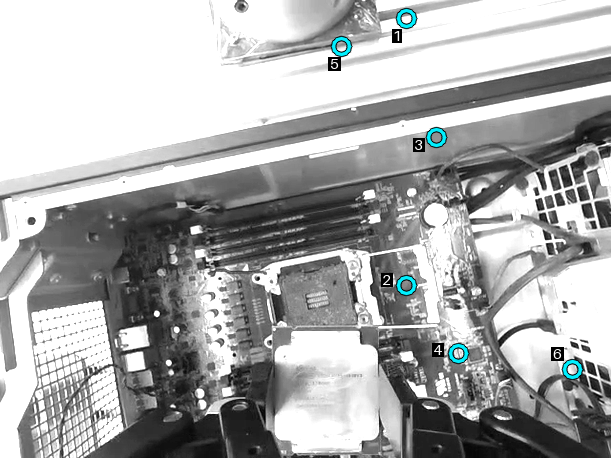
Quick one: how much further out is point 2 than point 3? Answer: 9 cm
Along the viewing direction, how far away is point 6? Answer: 33 cm
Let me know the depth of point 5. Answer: 37 cm
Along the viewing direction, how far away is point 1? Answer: 37 cm
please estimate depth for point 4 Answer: 32 cm
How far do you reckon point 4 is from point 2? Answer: 7 cm
